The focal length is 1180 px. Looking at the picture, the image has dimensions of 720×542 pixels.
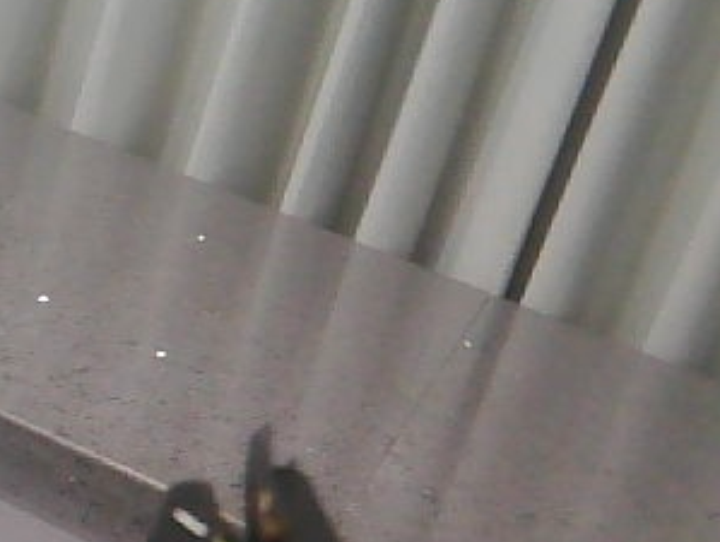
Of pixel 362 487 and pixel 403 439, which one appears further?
pixel 403 439

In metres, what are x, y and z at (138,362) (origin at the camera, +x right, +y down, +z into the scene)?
(-0.130, 0.054, 0.688)

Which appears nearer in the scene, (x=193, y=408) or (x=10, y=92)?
(x=193, y=408)

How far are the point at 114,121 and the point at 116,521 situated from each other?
29.25 inches

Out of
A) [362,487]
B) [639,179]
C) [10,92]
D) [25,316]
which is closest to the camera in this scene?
[362,487]

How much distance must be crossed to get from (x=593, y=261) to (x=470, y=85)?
203mm

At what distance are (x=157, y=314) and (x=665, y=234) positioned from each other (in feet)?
1.856

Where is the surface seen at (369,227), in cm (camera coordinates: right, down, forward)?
(0.9, -4.3, 119.5)

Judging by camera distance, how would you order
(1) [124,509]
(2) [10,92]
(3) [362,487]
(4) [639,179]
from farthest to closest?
1. (2) [10,92]
2. (4) [639,179]
3. (3) [362,487]
4. (1) [124,509]

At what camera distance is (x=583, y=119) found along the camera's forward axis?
3.763 ft

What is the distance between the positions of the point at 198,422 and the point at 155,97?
681 millimetres

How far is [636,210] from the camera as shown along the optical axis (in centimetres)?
115.4

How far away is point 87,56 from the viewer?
1232mm

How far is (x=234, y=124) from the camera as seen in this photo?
3.949 feet

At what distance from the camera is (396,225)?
3.914 feet

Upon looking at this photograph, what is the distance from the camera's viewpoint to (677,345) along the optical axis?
1.142 metres

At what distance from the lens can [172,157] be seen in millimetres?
1246

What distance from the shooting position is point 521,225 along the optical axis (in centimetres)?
115.5

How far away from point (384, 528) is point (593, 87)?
65.4 cm

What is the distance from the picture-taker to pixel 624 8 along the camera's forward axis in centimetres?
111.7

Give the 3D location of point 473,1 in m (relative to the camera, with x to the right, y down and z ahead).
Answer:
(0.105, -0.252, 1.124)

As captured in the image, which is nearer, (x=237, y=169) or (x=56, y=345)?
(x=56, y=345)

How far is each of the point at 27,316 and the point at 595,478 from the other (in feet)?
1.199
